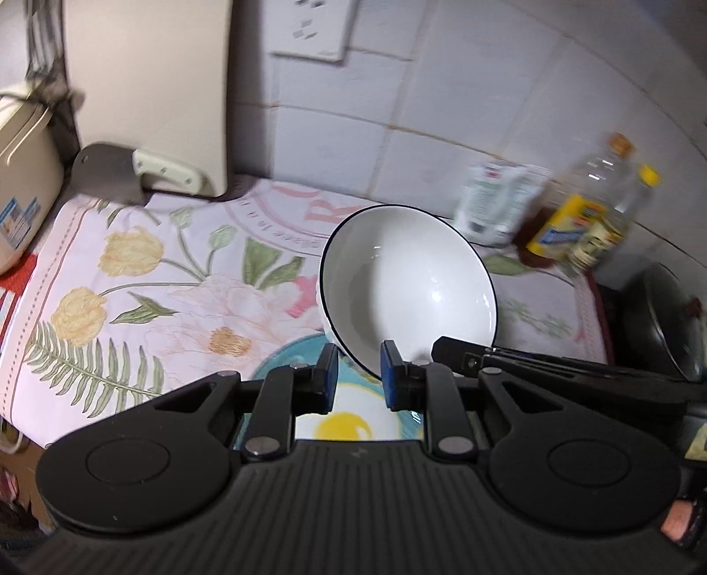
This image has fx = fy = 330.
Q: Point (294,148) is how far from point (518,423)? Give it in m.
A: around 0.43m
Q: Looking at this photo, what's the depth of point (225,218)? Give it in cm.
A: around 41cm
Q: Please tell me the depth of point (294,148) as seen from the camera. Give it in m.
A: around 0.43m
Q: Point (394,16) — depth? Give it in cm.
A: around 26cm
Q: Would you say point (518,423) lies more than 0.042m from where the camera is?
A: yes
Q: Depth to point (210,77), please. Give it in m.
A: around 0.29m
